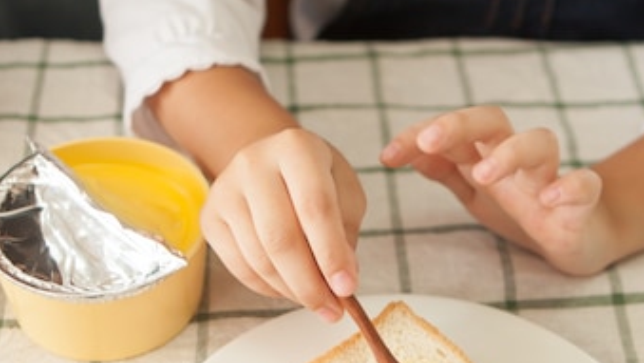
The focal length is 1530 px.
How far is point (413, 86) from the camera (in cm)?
84.8
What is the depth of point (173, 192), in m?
0.727
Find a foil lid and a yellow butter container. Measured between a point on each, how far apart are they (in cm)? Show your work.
Foil lid: at (65, 234), depth ≈ 68.1 cm
Yellow butter container: at (141, 208), depth ≈ 71.4 cm
Difference across the image ≈ 3.6 cm
Depth difference = 71.4 - 68.1 = 3.3 cm
Distance = √(difference across the image² + depth difference²) = √(3.6² + 3.3²) = 4.9 cm
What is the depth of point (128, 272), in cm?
66.8
